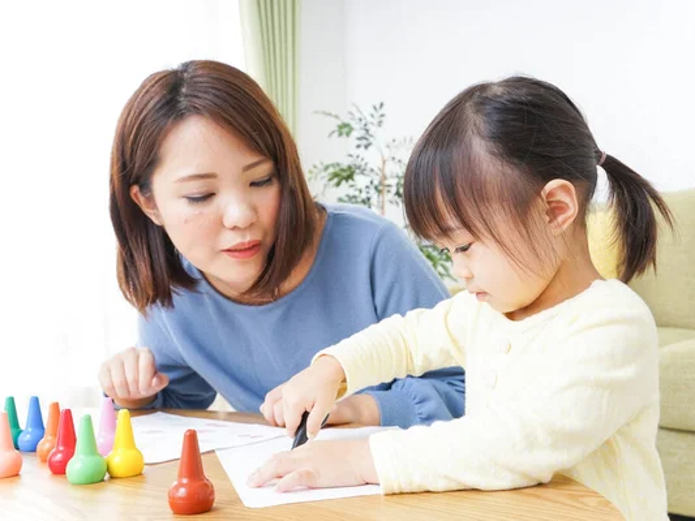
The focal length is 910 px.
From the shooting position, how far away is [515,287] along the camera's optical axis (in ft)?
3.23

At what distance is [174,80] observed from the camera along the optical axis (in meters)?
1.41

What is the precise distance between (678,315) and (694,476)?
922 mm

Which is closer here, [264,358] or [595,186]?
[595,186]

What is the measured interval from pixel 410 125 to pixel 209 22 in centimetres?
122

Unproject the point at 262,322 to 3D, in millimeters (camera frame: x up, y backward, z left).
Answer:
(-105, -1531, 143)

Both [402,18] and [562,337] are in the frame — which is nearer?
[562,337]

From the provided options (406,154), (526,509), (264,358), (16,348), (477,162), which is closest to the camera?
(526,509)

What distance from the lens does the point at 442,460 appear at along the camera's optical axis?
33.5 inches

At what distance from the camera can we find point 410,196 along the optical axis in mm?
1020

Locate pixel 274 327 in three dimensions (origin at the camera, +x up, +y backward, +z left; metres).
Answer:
(-0.11, -1.53, 0.12)

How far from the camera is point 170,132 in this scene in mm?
1364

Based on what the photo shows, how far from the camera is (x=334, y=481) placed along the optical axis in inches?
35.0

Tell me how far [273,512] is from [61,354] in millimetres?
3144

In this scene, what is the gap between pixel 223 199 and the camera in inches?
52.8

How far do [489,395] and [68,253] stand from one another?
3062 millimetres

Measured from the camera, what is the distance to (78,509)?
0.88 meters

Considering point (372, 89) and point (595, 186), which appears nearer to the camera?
point (595, 186)

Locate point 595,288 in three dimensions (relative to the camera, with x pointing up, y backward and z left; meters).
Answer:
(-0.03, -0.95, -0.26)

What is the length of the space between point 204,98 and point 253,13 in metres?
3.41

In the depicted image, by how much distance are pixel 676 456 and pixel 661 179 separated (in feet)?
5.12

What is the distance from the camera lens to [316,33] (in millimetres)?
5210

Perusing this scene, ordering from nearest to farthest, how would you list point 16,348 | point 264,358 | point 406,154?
point 264,358
point 16,348
point 406,154
